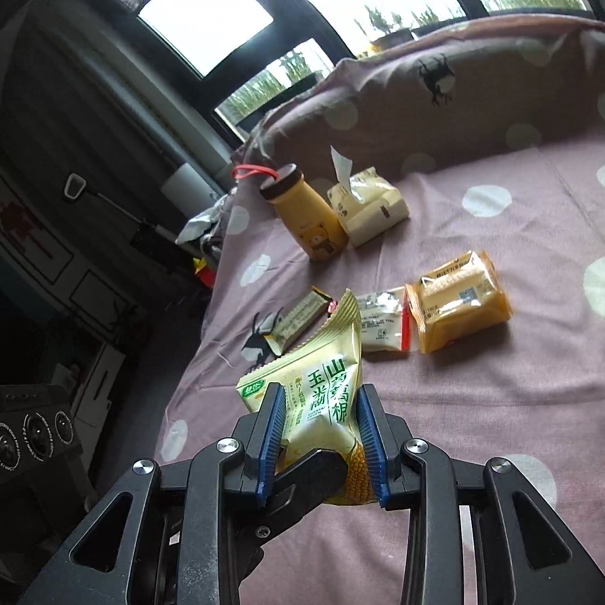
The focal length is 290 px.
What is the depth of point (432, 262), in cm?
28.6
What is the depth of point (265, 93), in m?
0.971
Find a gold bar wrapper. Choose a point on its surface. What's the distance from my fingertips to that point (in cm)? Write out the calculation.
Where the fingertips would meet: at (321, 397), depth ~ 12.9 cm
Gold bar wrapper: at (315, 303), depth ~ 34.3 cm
Forward = object depth - fingertip depth = 34.3 - 12.9 = 21.4 cm
Right of the fingertips ~ -0.6 cm
Down from the fingertips ~ -5.4 cm
Distance = sqrt(forward**2 + right**2 + down**2) = sqrt(21.4**2 + (-0.6)**2 + (-5.4)**2) = 22.1 cm
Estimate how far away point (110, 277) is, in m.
1.837
